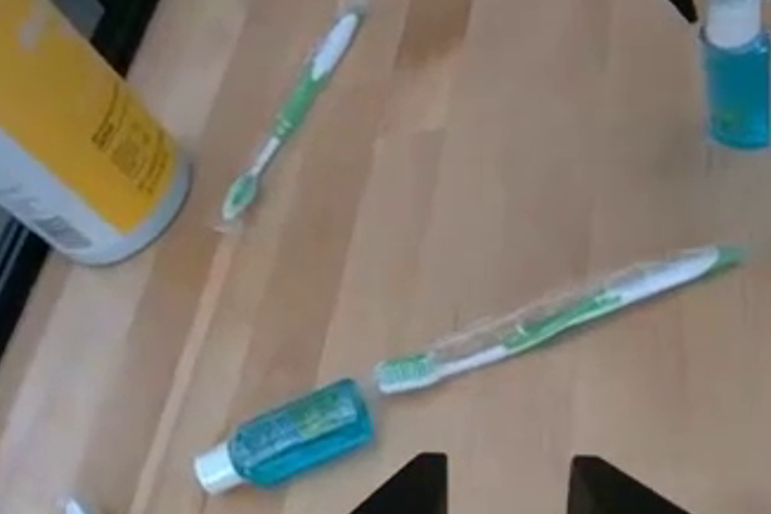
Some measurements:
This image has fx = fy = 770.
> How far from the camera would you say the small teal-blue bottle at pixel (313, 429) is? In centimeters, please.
37.6 centimeters
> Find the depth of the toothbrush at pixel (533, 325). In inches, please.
14.9 inches
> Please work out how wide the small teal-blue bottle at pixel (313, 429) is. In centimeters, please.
3.3 centimeters
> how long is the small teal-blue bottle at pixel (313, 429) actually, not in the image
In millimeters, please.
94 millimeters
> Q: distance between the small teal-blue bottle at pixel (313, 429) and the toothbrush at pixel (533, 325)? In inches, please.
4.7 inches
